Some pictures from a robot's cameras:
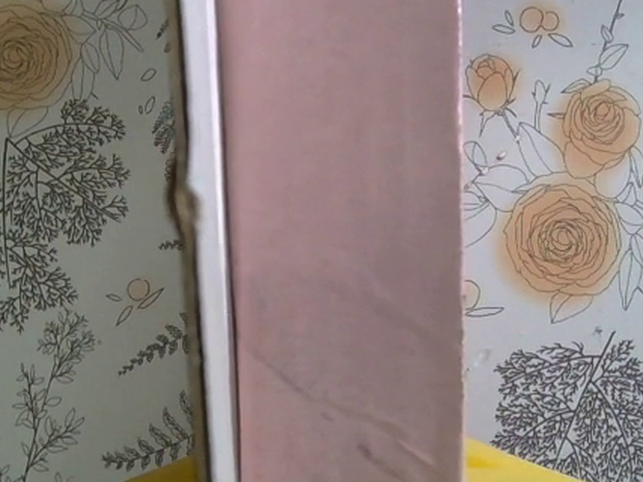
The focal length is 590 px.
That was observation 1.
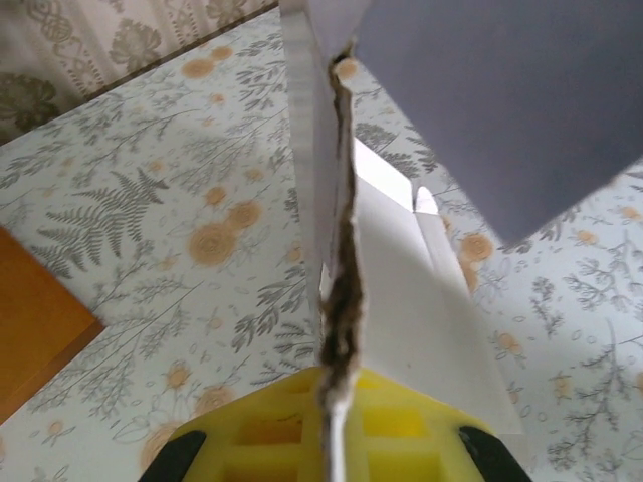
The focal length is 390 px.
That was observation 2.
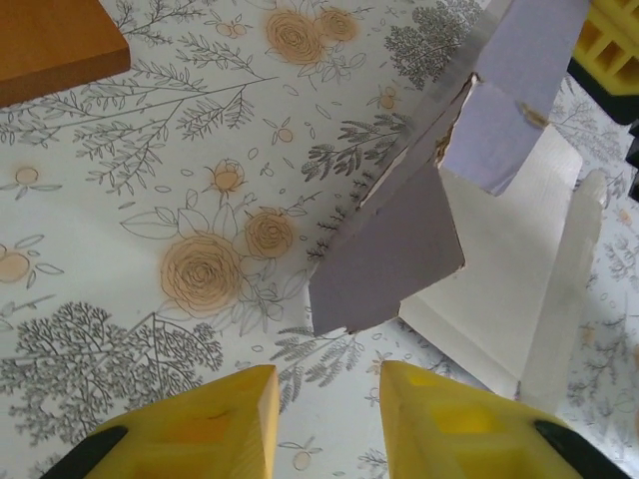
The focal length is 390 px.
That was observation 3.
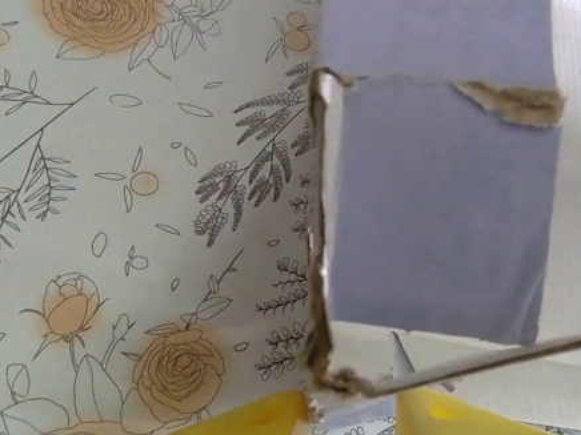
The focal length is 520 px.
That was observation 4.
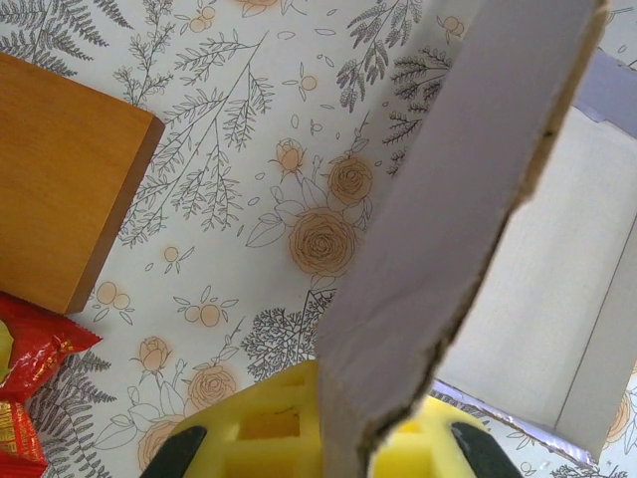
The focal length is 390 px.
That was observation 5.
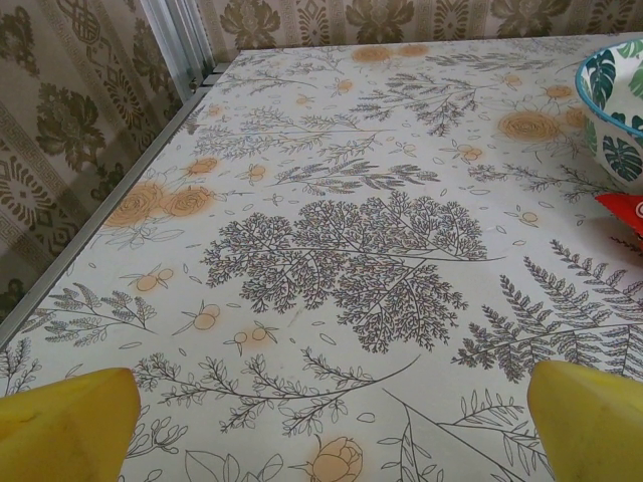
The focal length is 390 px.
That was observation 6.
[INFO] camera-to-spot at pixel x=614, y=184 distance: 22.2 centimetres.
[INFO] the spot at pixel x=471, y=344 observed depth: 17.0 centimetres.
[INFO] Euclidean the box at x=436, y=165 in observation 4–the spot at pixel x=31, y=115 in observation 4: 17.0 centimetres.
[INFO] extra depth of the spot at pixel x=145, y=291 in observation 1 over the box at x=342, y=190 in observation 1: 13.3 centimetres.
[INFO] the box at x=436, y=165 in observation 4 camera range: 5.7 centimetres.
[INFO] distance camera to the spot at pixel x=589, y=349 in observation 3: 29.8 centimetres.
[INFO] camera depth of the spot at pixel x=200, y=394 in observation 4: 16.4 centimetres.
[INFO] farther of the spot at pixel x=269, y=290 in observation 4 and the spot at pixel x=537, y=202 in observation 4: The spot at pixel x=269, y=290 in observation 4.
